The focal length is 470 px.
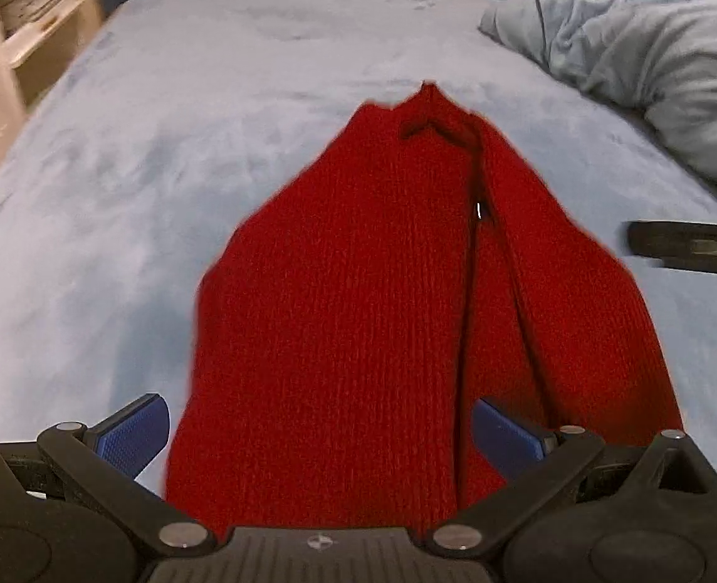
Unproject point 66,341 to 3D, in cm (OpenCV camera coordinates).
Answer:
(-22.3, 4.0, 30.6)

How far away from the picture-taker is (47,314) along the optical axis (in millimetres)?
319

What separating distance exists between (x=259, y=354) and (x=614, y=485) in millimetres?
228

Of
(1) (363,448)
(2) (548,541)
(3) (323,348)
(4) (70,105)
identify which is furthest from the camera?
(4) (70,105)

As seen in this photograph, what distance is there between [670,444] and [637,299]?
1.083ft

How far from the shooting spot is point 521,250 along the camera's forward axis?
0.378 meters

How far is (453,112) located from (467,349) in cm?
32.7

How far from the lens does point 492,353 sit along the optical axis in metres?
0.320

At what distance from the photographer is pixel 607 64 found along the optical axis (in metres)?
0.670

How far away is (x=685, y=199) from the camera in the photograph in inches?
21.89

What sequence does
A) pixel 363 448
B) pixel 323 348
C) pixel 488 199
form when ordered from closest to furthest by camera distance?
pixel 363 448
pixel 323 348
pixel 488 199

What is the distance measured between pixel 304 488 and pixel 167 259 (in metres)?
0.235

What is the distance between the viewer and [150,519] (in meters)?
0.061

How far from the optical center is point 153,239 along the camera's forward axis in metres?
0.384

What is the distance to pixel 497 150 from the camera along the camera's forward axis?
0.465 meters

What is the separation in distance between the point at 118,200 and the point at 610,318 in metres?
0.467

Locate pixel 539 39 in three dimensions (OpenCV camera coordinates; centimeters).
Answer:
(36.9, -49.5, 78.2)

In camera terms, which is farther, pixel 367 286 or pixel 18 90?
pixel 18 90

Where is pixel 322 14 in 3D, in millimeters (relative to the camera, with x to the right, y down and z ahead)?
(-66, -568, 839)

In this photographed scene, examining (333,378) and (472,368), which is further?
(472,368)

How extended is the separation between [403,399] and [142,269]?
24.1 centimetres

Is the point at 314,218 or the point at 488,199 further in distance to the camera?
the point at 488,199

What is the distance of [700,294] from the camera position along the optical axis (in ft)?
1.412
